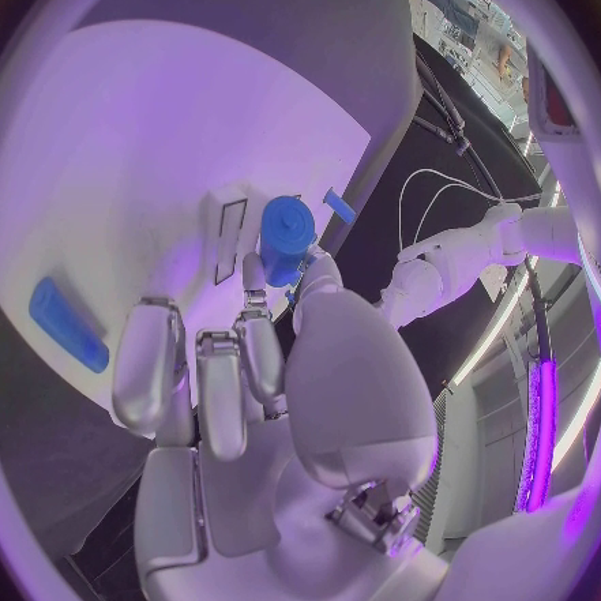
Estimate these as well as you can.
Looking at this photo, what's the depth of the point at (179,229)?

Roughly 83 millimeters

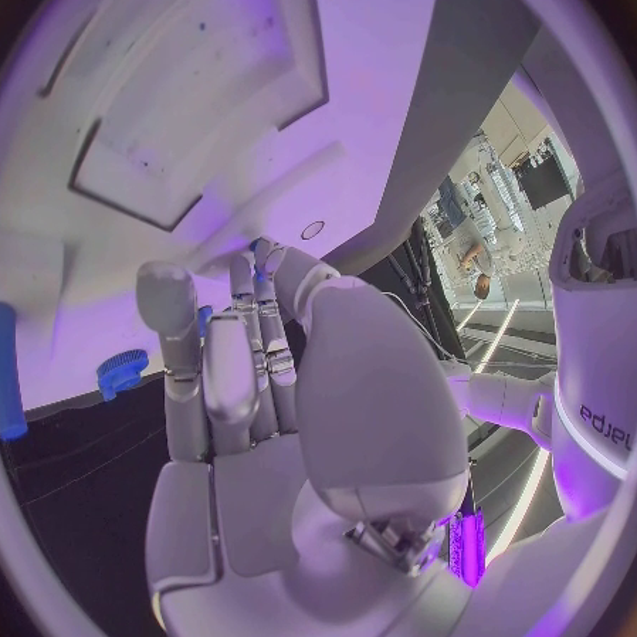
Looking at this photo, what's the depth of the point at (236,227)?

Roughly 96 millimeters

